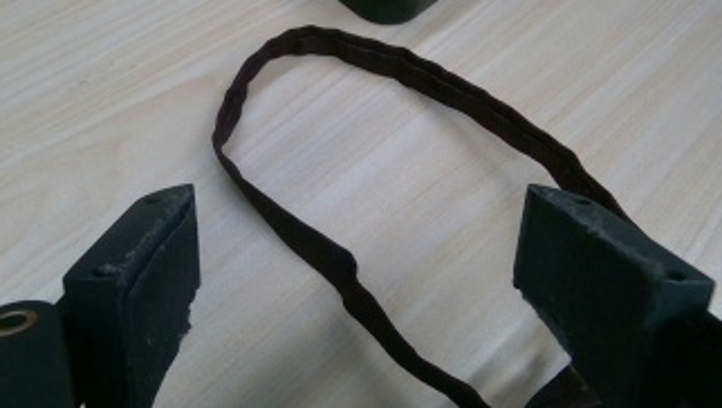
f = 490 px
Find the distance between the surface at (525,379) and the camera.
The surface at (525,379) sits about 0.157 meters away.
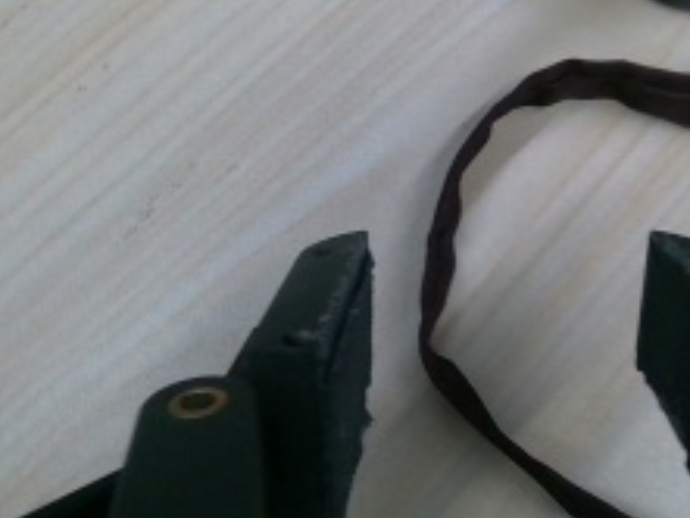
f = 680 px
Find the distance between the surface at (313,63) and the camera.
The surface at (313,63) sits about 0.152 meters away.
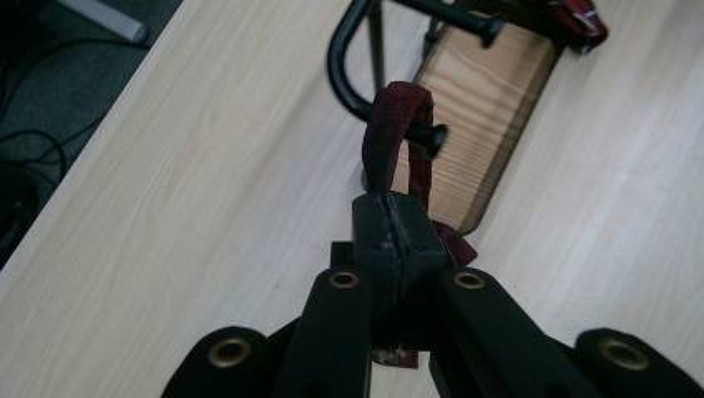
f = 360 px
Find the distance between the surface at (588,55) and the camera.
The surface at (588,55) sits about 0.311 meters away.
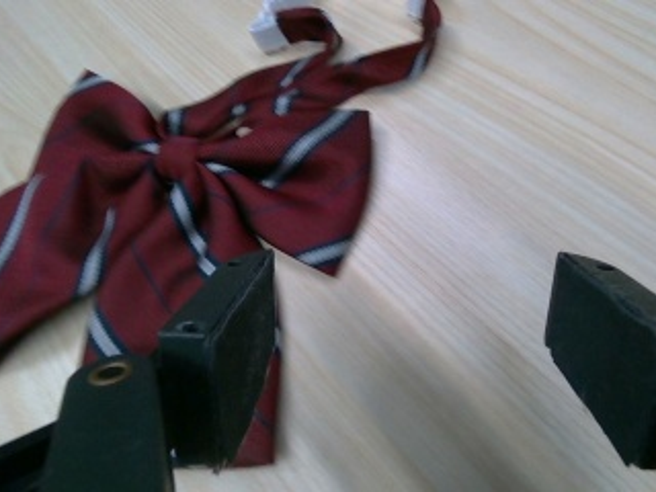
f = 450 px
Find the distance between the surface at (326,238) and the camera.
The surface at (326,238) sits about 0.144 meters away.
